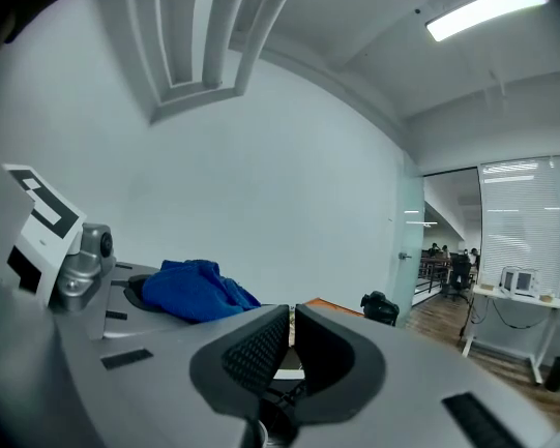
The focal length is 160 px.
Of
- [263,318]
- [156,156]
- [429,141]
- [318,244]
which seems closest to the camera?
[263,318]

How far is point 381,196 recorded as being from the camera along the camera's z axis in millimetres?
1489

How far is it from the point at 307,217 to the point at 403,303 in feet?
6.380

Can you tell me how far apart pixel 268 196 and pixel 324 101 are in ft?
3.672

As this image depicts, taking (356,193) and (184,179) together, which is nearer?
(184,179)

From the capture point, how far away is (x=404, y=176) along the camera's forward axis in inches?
66.79

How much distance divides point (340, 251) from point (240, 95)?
1.485 metres

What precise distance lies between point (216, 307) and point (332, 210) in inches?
48.82

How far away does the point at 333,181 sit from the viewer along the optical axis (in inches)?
48.85

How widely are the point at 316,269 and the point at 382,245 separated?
35.25 inches

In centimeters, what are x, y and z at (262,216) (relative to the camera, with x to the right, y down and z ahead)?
(-11.5, -4.8, 102.0)

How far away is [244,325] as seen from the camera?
73mm

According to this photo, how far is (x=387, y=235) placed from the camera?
151.5 centimetres

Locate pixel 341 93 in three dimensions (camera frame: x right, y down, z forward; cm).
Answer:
(63.1, -143.4, 135.5)

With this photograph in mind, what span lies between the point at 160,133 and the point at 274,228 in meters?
0.986

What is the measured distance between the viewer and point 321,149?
1.208 meters

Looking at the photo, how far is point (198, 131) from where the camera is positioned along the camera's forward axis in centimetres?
90.0

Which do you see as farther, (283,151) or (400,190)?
(400,190)

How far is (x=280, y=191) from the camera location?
1.069m

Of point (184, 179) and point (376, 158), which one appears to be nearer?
point (184, 179)

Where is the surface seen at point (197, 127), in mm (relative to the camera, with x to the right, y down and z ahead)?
(-553, -634, 897)

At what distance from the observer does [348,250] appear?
4.236ft

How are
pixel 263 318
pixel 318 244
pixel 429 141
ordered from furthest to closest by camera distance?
pixel 429 141, pixel 318 244, pixel 263 318
